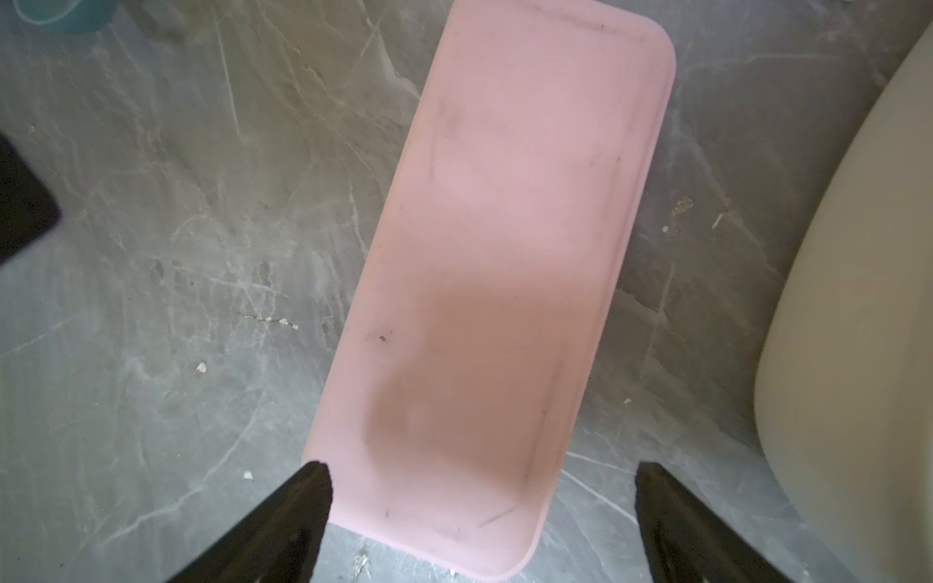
(1) In gripper-forward terms, how far away is the pink case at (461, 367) from the tips?
A: 3.2cm
B: 6.5cm
Solution: A
(2) wrist cam says up or down from the gripper axis for the pink case?
A: down
B: up
Solution: B
(3) lateral offset of the pink case from the gripper fingers, in centimeters?
Solution: Left: 0.5cm
